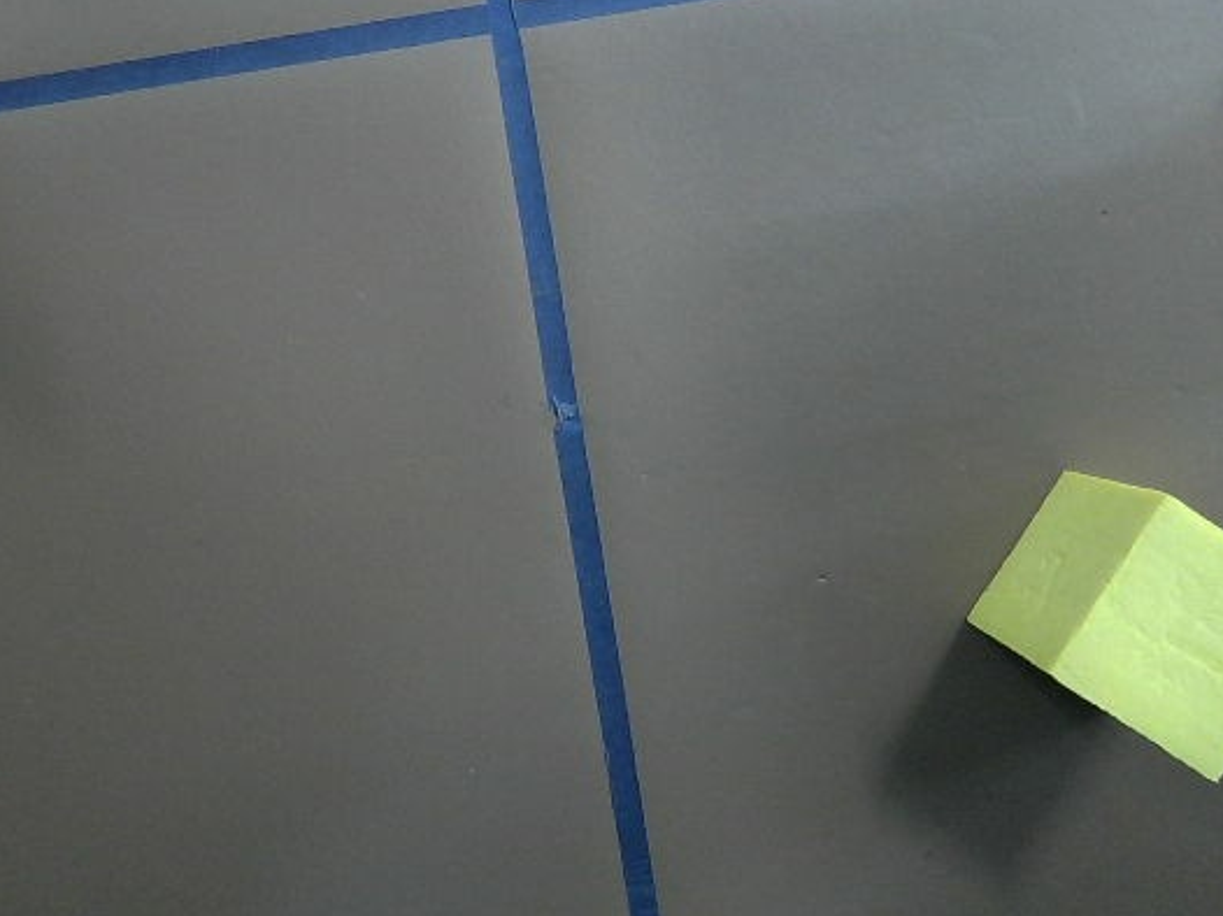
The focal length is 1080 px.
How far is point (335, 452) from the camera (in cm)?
36.0
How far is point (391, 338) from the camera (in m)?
0.359
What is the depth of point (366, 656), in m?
0.363
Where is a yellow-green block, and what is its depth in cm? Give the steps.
Position in the image: (1138, 617)
Edge pixels: (1090, 702), (1209, 522)
Apparent size = sqrt((1209 - 1090)^2 + (702 - 522)^2) = 216 px
Actual size: about 6.1 cm
Depth = focal length * actual size / apparent size = 1080 * 6.1 / 216 = 30.5 cm
